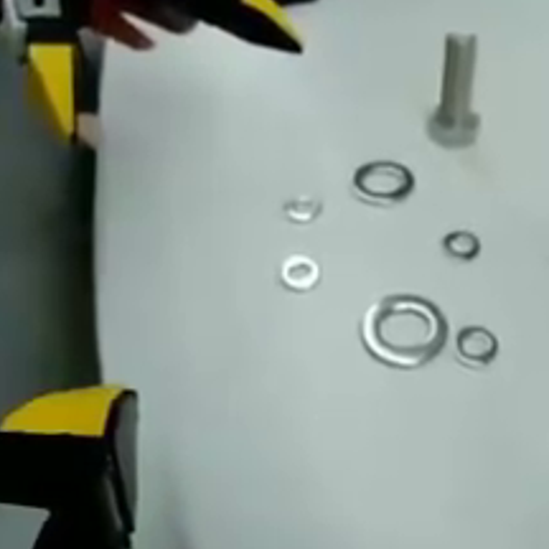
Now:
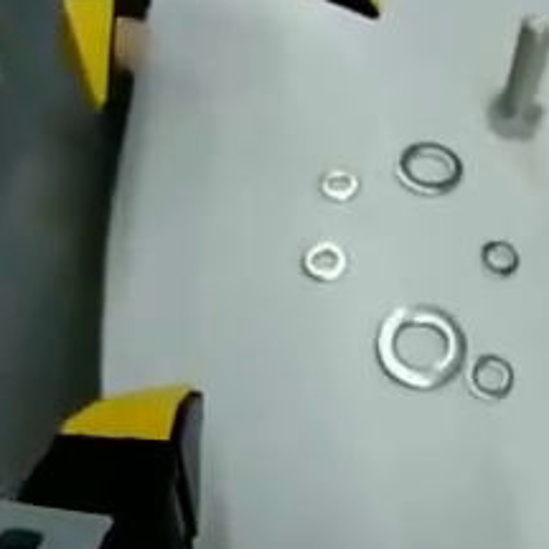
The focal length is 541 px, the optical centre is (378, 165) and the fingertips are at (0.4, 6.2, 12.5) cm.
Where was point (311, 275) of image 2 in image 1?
[289, 286]
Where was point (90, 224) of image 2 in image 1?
[71, 276]
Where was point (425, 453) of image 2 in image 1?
[426, 421]
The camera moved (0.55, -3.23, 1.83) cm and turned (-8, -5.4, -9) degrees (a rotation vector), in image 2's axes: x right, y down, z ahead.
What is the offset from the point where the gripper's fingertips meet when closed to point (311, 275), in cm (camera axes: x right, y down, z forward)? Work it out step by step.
In image 1: (289, 286)
Lens distortion: small
Without the rotation = (289, 286) rotated by (8, 5.4, 9) degrees = (330, 197)
Disparity in y = 197 - 275 = -78 px
Pixels from centre = 197 - 165 = 32 px
Depth = (focal length * move down - pixels from centre * move ahead) / disparity = (541 * (-3.23) - 32 * 1.83) / (-78) = (-1747.43 - 58.56) / (-78) = -1805.99 / (-78) = 23.2 cm
Right of the camera ~ -3.0 cm
Down from the camera ~ 4.8 cm
From the fingertips = (right, down, depth) - fingertips = (-3.0, 4.8, 23.2) - (0.4, 6.2, 12.5) = (-3.4, -1.4, 10.7) cm
Between the fingers? no
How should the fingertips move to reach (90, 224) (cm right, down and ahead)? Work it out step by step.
In image 1: (71, 276)
Lens distortion: large, but it mostly cancels out here
Without the rotation = (71, 276) rotated by (8, 5.4, 9) degrees = (131, 154)
Disparity in y = 154 - 224 = -70 px
Pixels from centre = 154 - 165 = -11 px
Depth = (focal length * move down - pixels from centre * move ahead) / disparity = (541 * (-3.23) - (-11) * 1.83) / (-70) = (-1747.43 - (-20.13)) / (-70) = -1727.3 / (-70) = 24.7 cm
Right of the camera ~ -14.7 cm
Down from the camera ~ 3.0 cm
From the fingertips = (right, down, depth) - fingertips = (-14.7, 3.0, 24.7) - (0.4, 6.2, 12.5) = (-15.1, -3.2, 12.2) cm
Between the fingers? no
